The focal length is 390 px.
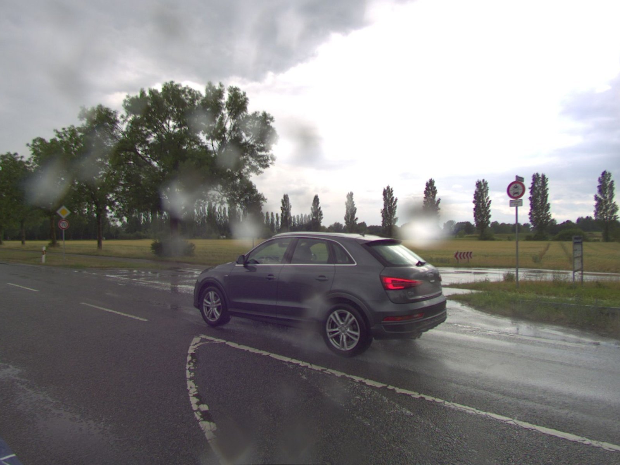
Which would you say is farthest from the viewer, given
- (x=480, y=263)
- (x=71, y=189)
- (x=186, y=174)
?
(x=71, y=189)

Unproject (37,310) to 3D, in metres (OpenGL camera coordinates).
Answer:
(-5.53, -1.54, -7.48)

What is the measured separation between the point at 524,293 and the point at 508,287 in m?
0.15

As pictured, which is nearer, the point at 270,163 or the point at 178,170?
the point at 178,170

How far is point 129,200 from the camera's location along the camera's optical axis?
32138 millimetres

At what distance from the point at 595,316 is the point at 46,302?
11090 millimetres

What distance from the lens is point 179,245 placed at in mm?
27782

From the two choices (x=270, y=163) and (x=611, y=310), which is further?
(x=270, y=163)

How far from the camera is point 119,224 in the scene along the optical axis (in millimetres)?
37471

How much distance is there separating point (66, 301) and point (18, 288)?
4187 millimetres

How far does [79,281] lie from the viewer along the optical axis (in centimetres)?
1346

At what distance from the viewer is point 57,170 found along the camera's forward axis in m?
34.4

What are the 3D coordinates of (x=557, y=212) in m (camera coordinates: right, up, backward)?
(7.76, 0.61, -12.74)

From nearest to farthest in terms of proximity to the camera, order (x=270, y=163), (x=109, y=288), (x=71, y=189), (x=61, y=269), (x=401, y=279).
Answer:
(x=401, y=279) → (x=109, y=288) → (x=61, y=269) → (x=270, y=163) → (x=71, y=189)

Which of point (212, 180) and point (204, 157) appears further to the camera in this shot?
point (212, 180)

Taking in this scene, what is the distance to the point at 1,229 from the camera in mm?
61993

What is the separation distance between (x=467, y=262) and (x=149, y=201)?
88.9ft

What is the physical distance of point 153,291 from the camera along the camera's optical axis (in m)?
11.1

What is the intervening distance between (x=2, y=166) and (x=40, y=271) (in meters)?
35.5

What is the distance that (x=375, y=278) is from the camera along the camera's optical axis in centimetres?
459

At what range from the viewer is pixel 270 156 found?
3099 centimetres

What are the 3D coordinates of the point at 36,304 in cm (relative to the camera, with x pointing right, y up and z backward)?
(-597, -153, -803)

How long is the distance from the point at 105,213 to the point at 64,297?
2836cm
